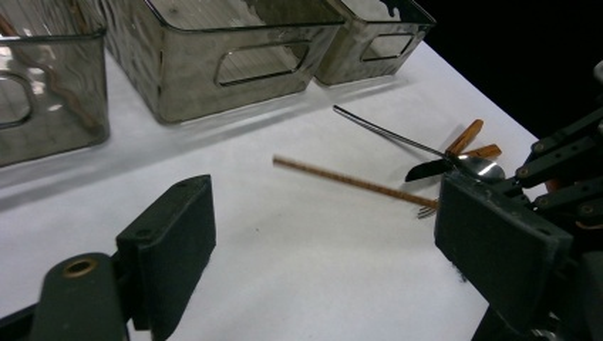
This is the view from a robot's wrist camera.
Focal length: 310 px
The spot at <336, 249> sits 21.3 cm from the camera.
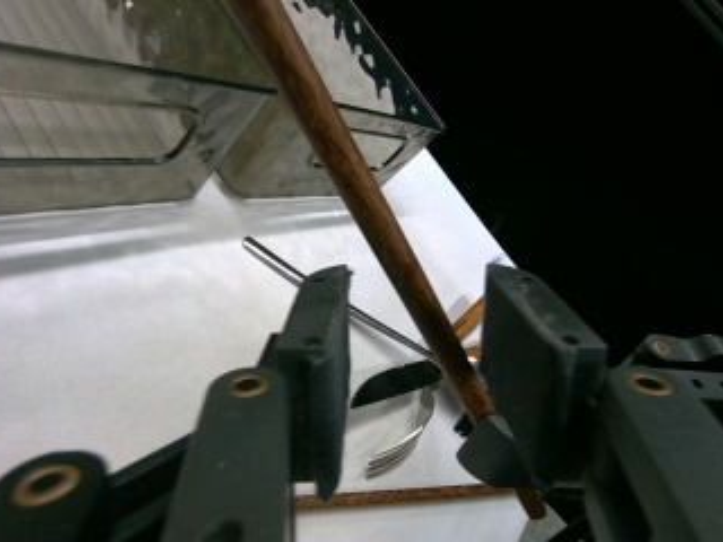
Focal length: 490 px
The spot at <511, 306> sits 8.8 cm from the camera.
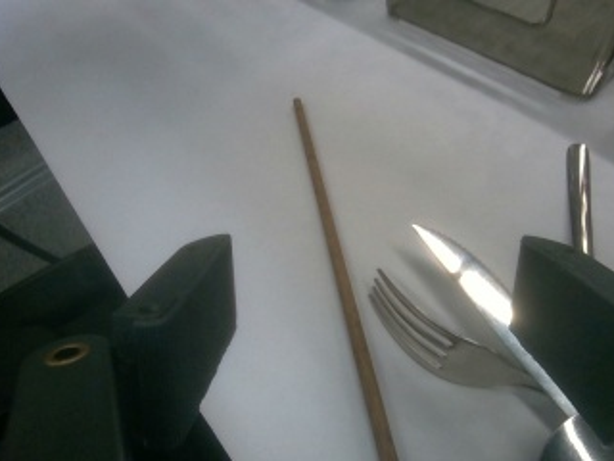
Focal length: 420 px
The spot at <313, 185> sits 21.8 cm from the camera.
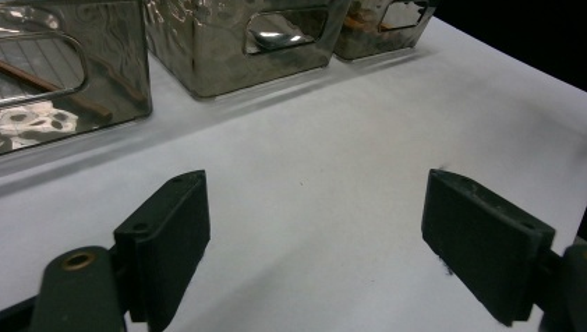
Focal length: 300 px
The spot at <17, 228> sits 13.4 cm from the camera.
